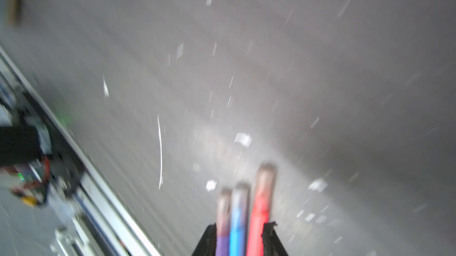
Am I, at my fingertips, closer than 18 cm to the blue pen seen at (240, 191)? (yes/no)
Yes

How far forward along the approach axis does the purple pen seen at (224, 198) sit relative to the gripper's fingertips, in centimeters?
Around 6.6 cm to go.

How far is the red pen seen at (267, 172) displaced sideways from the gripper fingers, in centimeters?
Estimate: 2.5 cm to the right.

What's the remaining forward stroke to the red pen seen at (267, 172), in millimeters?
Still 68 mm.

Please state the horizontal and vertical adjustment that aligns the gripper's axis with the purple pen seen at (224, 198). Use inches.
It's 0.6 in to the left and 1.8 in down.

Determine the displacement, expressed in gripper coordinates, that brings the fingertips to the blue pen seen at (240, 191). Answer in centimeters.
Measured from the fingertips in gripper coordinates, the blue pen seen at (240, 191) lies 0.1 cm to the right, 3.8 cm down and 6.7 cm forward.

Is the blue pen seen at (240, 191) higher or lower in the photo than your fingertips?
The blue pen seen at (240, 191) is higher in the photo.

